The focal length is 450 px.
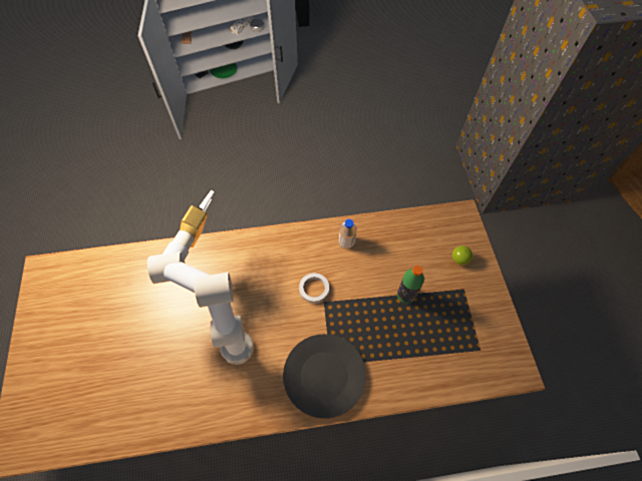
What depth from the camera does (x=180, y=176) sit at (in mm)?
2578

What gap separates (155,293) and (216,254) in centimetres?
24.5

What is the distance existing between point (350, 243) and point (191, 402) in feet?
2.42

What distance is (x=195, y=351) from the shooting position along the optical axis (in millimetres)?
1468

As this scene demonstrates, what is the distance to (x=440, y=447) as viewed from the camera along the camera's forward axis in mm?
1910

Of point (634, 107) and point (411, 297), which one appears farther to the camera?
point (634, 107)

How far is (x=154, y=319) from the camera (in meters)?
1.52

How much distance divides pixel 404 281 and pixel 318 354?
365 millimetres

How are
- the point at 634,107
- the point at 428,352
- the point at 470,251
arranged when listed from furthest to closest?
the point at 634,107 > the point at 470,251 > the point at 428,352

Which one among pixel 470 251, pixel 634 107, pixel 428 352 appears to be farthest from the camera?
pixel 634 107

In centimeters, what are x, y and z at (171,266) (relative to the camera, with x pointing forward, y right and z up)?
(123.9, -41.2, -7.0)

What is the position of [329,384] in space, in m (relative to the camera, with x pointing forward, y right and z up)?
(1.416, 0.027, -0.451)

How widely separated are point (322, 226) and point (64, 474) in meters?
1.47

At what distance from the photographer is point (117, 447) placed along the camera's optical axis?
1.33 metres

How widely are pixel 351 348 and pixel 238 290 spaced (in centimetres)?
44.0

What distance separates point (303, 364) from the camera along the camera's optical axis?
1445mm

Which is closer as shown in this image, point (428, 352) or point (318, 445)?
point (428, 352)

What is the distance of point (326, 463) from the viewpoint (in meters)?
1.88

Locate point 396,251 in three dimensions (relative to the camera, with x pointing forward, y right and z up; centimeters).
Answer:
(164.9, 27.7, -3.8)

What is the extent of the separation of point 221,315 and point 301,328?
37.1 cm

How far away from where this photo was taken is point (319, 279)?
157.7cm

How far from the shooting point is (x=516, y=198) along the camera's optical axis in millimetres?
2377

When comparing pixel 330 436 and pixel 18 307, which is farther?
pixel 330 436
